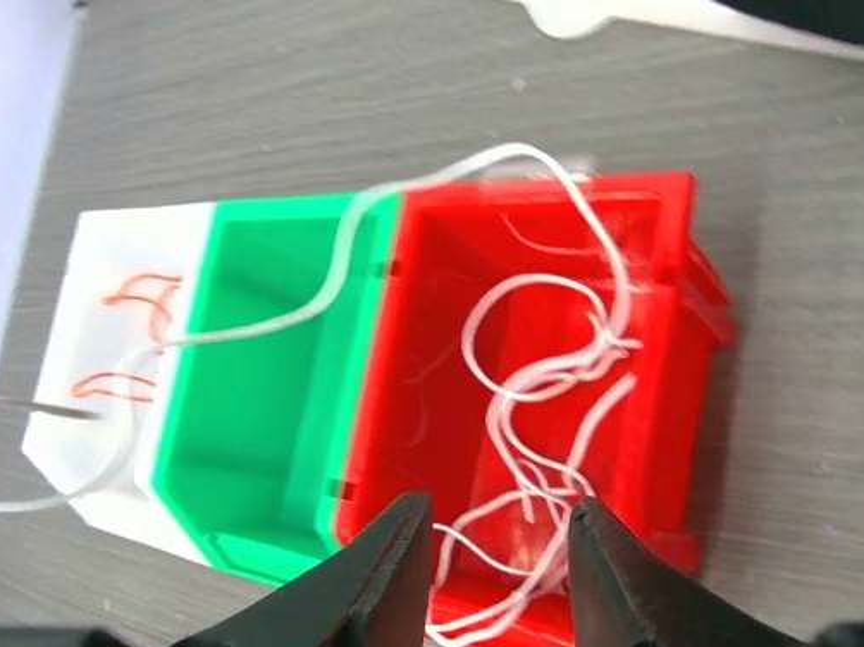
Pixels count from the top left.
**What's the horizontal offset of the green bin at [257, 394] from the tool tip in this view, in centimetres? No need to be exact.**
13 cm to the left

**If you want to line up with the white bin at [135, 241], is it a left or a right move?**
left

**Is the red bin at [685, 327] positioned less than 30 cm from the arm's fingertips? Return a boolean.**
true

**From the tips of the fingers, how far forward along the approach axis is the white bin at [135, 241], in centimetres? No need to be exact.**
27 cm

